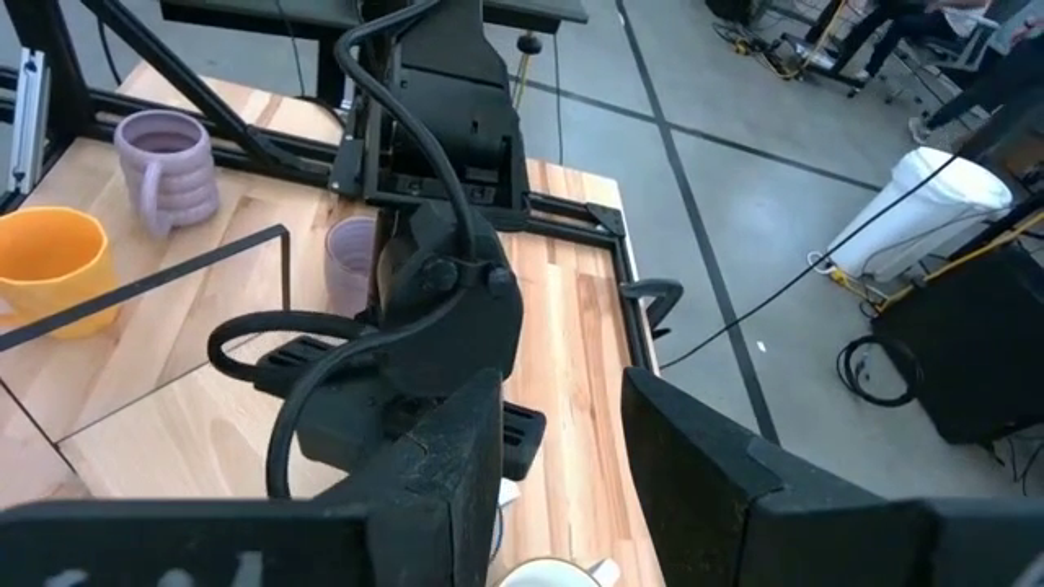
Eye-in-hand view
What length does the lavender mug at x=160, y=139 have? Roughly is fine. Write numbers in words.
=> Twelve centimetres.
